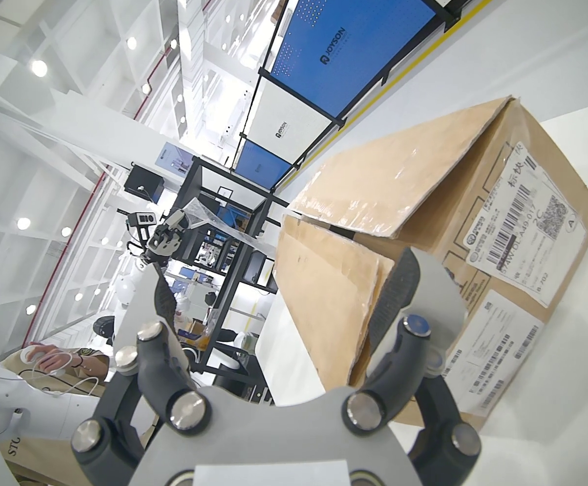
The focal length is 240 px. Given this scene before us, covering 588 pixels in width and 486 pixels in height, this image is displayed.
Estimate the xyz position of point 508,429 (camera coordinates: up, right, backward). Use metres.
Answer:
(-0.165, 0.190, -0.193)

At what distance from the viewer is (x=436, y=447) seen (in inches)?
2.45

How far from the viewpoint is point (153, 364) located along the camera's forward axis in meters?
0.07

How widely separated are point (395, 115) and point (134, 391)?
89.58 inches

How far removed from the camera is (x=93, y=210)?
4.31 metres

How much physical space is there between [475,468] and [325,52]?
2.82 meters

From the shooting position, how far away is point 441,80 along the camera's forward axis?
58.07 inches

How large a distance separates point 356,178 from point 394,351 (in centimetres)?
21.7

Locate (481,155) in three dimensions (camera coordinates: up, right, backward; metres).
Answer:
(0.054, 0.117, -0.141)

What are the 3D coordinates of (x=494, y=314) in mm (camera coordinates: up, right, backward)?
(-54, 151, -173)

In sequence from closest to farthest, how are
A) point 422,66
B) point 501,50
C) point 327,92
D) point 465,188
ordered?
point 465,188 < point 501,50 < point 422,66 < point 327,92

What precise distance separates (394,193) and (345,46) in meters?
2.59

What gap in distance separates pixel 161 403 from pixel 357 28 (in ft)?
8.72

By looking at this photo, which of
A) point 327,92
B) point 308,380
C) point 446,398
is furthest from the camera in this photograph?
point 327,92

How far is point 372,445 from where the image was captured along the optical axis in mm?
52

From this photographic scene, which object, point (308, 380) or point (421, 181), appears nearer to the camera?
point (421, 181)

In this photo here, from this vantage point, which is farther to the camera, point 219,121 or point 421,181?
point 219,121

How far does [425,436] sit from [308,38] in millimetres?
2777

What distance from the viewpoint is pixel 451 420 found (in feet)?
0.22

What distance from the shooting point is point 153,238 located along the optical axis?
55.1cm

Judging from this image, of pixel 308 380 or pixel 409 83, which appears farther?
pixel 409 83

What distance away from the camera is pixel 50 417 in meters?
0.40

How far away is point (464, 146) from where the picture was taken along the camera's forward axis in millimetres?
142
